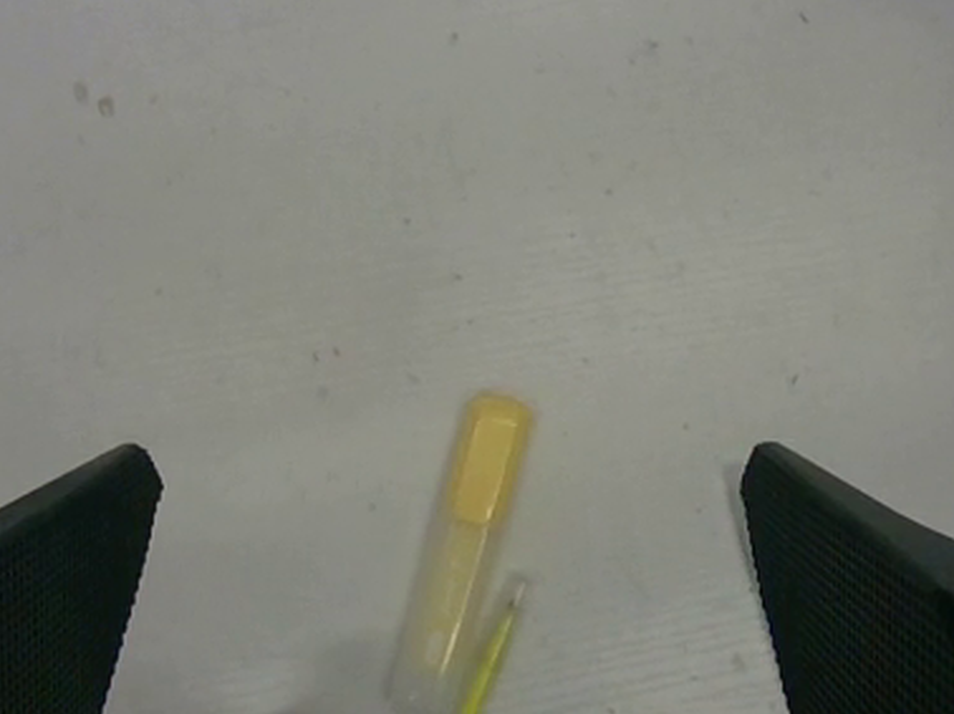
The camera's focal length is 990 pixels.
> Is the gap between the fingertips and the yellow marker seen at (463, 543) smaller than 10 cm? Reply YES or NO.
NO
